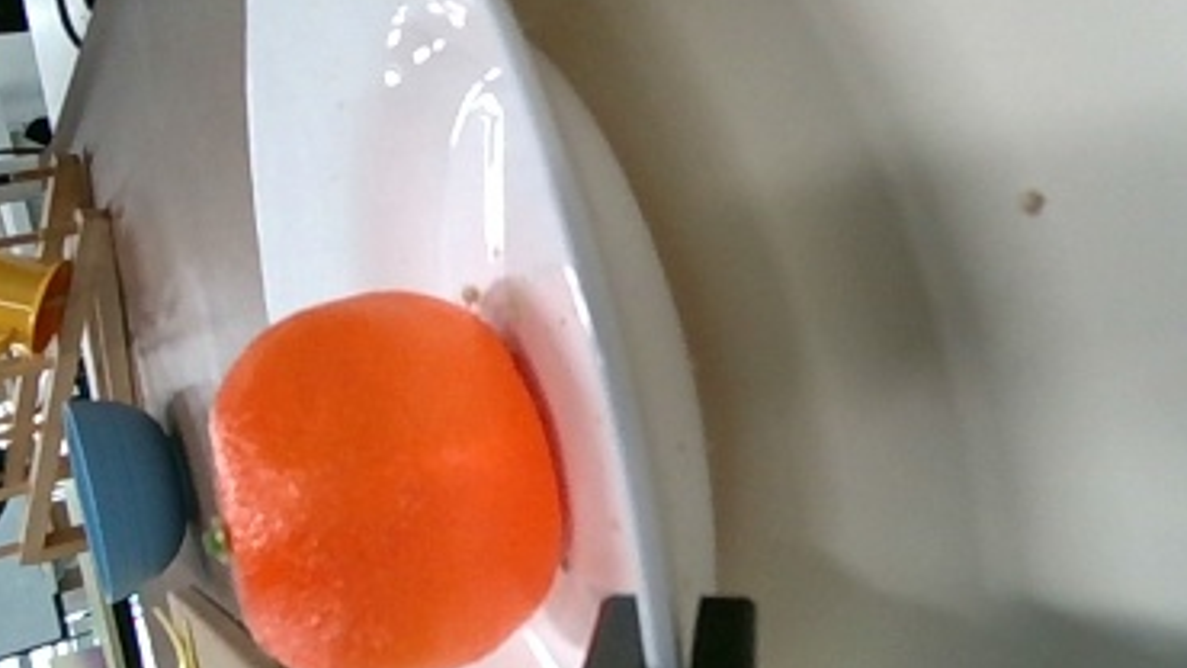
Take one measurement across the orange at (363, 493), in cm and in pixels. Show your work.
Physical span ≈ 5.2 cm
Edge pixels: (226, 523), (549, 453)
Span in the image = √((549 − 226)² + (523 − 453)²) = 330 px
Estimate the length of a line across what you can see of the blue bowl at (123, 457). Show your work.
Physical span ≈ 11.7 cm
Edge pixels: (113, 401), (153, 577)
Span in the image = √((153 − 113)² + (577 − 401)²) = 180 px
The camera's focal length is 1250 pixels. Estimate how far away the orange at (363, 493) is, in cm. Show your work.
Depth = focal length × physical span / span in the image = 1250 × 5.2 / 330 = 19.7 cm
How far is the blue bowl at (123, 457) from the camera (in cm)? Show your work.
Depth = focal length × physical span / span in the image = 1250 × 11.7 / 180 = 81.2 cm
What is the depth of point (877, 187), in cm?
16.9
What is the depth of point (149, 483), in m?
0.793
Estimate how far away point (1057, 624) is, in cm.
15.3
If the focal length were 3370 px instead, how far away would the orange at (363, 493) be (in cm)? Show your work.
Depth = focal length × physical span / span in the image = 3370 × 5.2 / 330 = 53.1 cm
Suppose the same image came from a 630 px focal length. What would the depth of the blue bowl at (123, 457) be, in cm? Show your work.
Depth = focal length × physical span / span in the image = 630 × 11.7 / 180 = 41.0 cm
